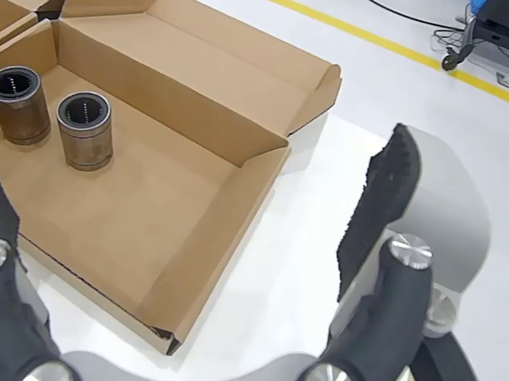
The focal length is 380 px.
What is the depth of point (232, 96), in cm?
44.0
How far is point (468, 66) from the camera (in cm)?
182.5
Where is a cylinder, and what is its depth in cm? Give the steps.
Location: (13, 89)
Opposite edges: (9, 67), (28, 144)
Size in the image = sqrt((28 - 9)^2 + (144 - 67)^2) = 79 px
Real size ≈ 8.3 cm
Depth = focal length * real size / size in the image = 380 * 8.3 / 79 = 39.9 cm
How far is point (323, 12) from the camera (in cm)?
193.2
